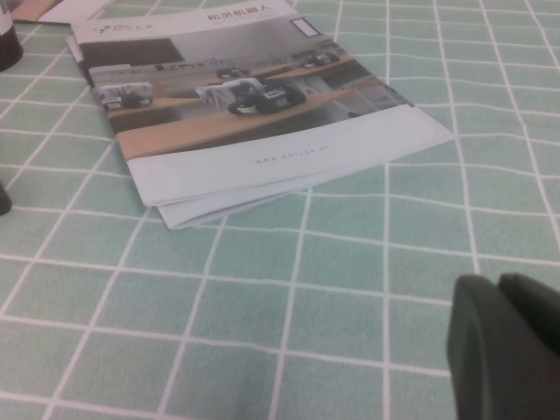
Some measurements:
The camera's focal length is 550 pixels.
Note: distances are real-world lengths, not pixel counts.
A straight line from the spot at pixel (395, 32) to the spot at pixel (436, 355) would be 36.3 cm long.
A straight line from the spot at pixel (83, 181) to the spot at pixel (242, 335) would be 16.2 cm long.
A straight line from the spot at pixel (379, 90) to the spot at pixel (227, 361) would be 27.0 cm long.
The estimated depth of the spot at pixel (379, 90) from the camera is 44.1 cm.
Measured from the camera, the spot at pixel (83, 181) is 35.8 cm away.
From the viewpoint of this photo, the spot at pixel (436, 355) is 25.8 cm away.
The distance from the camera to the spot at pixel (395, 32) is 53.1 cm.
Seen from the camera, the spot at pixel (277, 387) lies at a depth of 24.5 cm.
